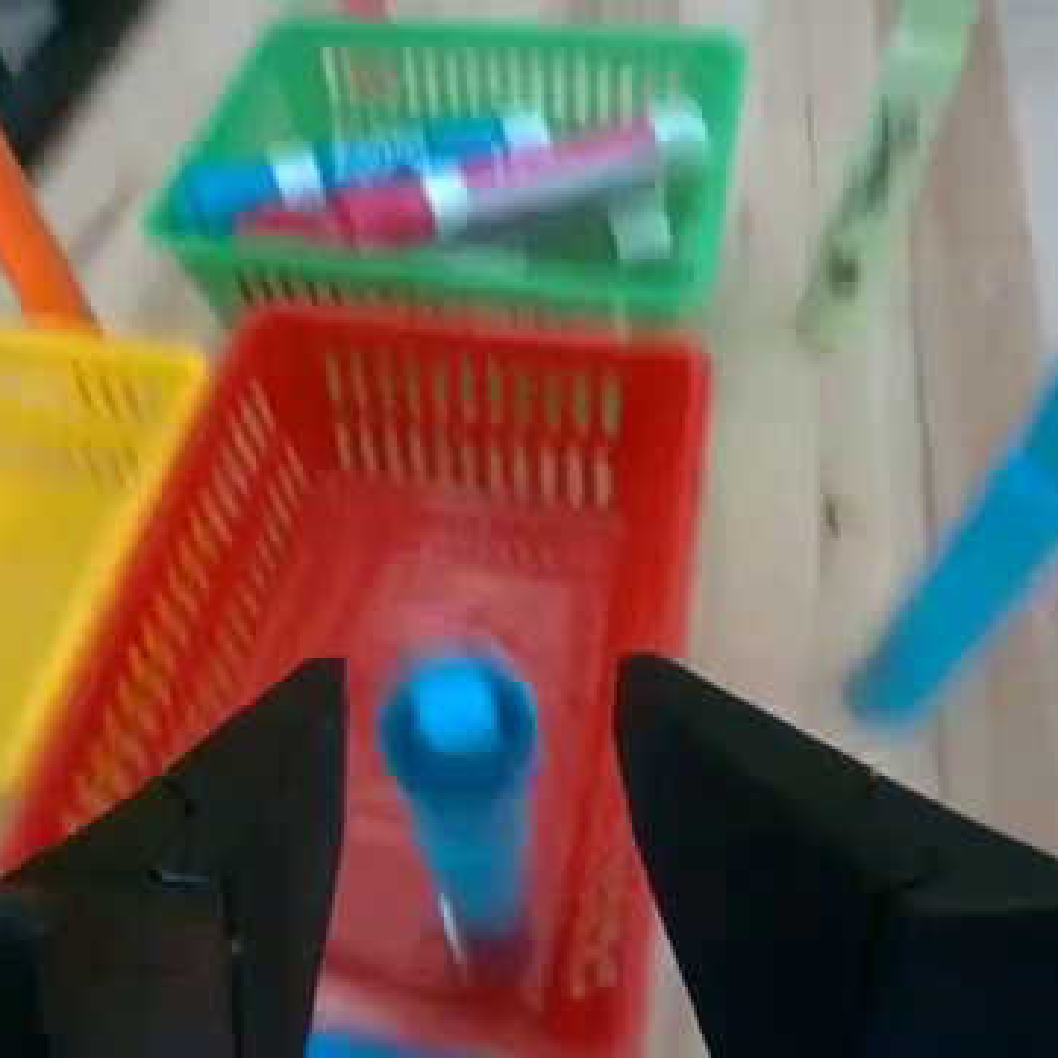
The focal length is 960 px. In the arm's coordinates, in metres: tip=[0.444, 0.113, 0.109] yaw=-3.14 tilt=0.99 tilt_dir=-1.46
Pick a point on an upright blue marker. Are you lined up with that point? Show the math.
Upright blue marker: pixel (459, 794)
Where the gripper would land if lowered straight down: (490, 704)
Error right in the picture ≈ -0.004 m
Error up in the picture ≈ -0.010 m
Picture right, in the arm's axes = (cos(yaw), sin(yaw)) = (cos(-3.14), sin(-3.14)) = (-1.000, -0.002)
Picture up, in the arm's axes = (-sin(yaw), cos(yaw)) = (0.002, -1.000)
Move = error right × picture right + error up × picture up = -0.004 × (-1.000, -0.002) + (-0.010) × (0.002, -1.000) = (0.004, 0.010) m
Goal = tip + move = (0.444, 0.113) + (0.004, 0.010) = (0.448, 0.123) m
Length of the move = √(0.004² + 0.010²) = 0.011 m
Lined up (within 0.02 m)? 0.011 < 0.02, so yes
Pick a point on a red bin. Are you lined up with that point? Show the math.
Red bin: pixel (442, 483)
Where the gripper would land if lowered straight down: (490, 704)
Error right in the picture ≈ -0.017 m
Error up in the picture ≈ 0.119 m
Picture right, in the arm's axes = (cos(yaw), sin(yaw)) = (cos(-3.14), sin(-3.14)) = (-1.000, -0.002)
Picture up, in the arm's axes = (-sin(yaw), cos(yaw)) = (0.002, -1.000)
Move = error right × picture right + error up × picture up = -0.017 × (-1.000, -0.002) + 0.119 × (0.002, -1.000) = (0.017, -0.119) m
Goal = tip + move = (0.444, 0.113) + (0.017, -0.119) = (0.461, -0.006) m
Length of the move = √(0.017² + (-0.119)²) = 0.120 m
Lined up (within 0.02 m)? 0.120 ≥ 0.02, so no
